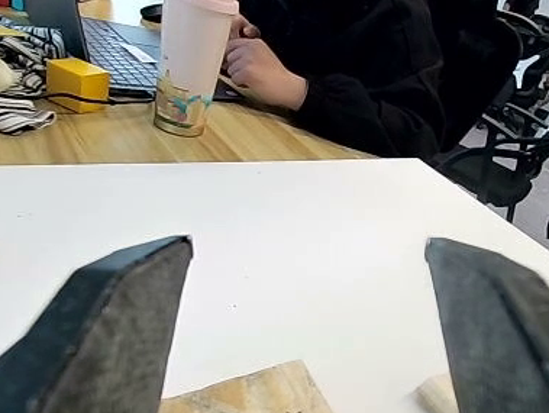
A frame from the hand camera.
Question: Taking depth into account, what's the distance between the spot at pixel x=54, y=18 and the spot at pixel x=438, y=186?
A) 23 inches
B) 11 inches
C) 5 inches
D) 50 inches
Answer: A) 23 inches

Question: Please tell me the depth of the spot at pixel x=71, y=57 as seen from the camera.
A) 24 inches
B) 43 inches
C) 141 inches
D) 78 inches
Answer: A) 24 inches

Question: What's the camera's distance to the spot at pixel x=438, y=186?
A) 8 inches
B) 12 inches
C) 25 inches
D) 17 inches
Answer: C) 25 inches

Question: Let me know the depth of the spot at pixel x=294, y=167.
A) 6 inches
B) 41 inches
C) 11 inches
D) 22 inches
Answer: D) 22 inches

Question: Distance of the spot at pixel x=362, y=347 from the lens?
A) 19 inches
B) 6 inches
C) 9 inches
D) 13 inches
Answer: D) 13 inches

Question: Depth to the spot at pixel x=54, y=18, please.
A) 8 inches
B) 14 inches
C) 24 inches
Answer: C) 24 inches

Question: Need to know if the spot at pixel x=304, y=180 is further from the camera than the spot at pixel x=170, y=306.
A) No
B) Yes
Answer: B) Yes

